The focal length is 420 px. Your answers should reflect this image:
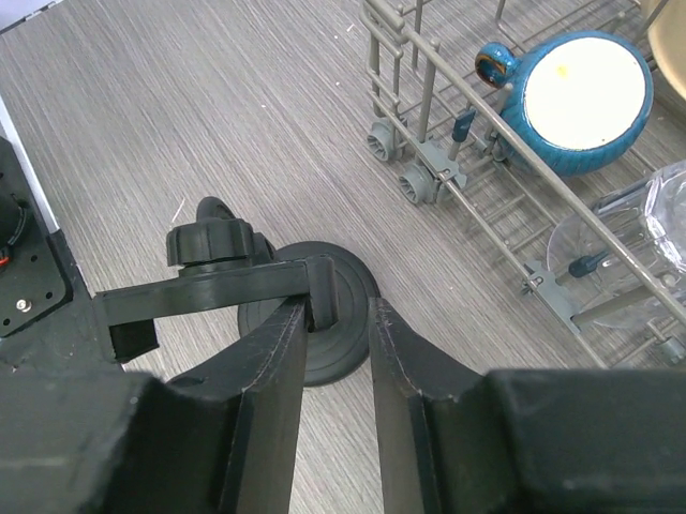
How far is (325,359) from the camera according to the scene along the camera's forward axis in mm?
304

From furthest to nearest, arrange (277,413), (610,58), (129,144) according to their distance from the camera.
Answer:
1. (129,144)
2. (610,58)
3. (277,413)

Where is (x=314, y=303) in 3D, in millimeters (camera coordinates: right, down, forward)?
(-10, 15, 135)

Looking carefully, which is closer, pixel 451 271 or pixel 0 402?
pixel 0 402

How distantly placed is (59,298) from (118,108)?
0.193m

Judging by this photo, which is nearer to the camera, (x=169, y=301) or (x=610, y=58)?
(x=169, y=301)

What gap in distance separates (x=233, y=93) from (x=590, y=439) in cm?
42.8

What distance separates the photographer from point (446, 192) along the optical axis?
278 millimetres

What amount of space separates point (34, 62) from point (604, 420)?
584 mm

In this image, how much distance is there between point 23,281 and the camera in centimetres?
35.7

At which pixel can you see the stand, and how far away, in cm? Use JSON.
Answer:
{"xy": [345, 281], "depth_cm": 31.3}

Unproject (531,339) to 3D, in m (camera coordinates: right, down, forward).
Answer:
(0.137, 0.061, 0.306)

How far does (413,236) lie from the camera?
0.339 m

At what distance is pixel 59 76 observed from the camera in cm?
43.4

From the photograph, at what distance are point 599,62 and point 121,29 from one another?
1.501 feet

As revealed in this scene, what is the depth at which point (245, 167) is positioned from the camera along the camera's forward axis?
376 millimetres

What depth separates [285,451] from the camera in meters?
0.097

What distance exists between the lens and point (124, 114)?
1.344 ft
